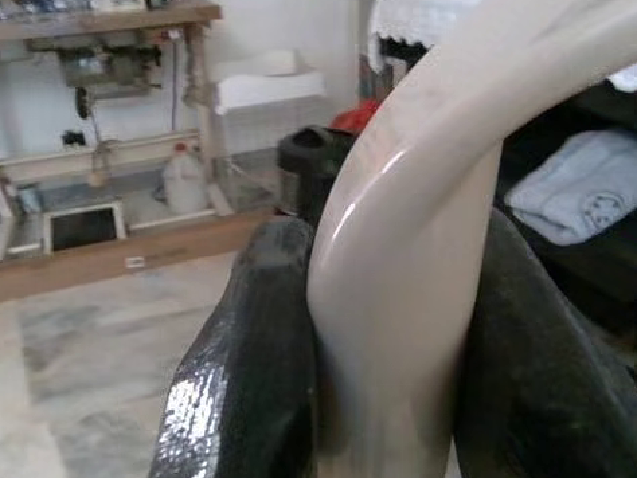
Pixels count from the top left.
Estimate depth: point x=461, y=294. Measure in inches.
Answer:
2.5 inches.
Estimate depth: point x=405, y=40. Measure in inches.
Answer:
49.3 inches.
Estimate depth: point x=604, y=253. Measure in inches.
Answer:
31.6 inches.
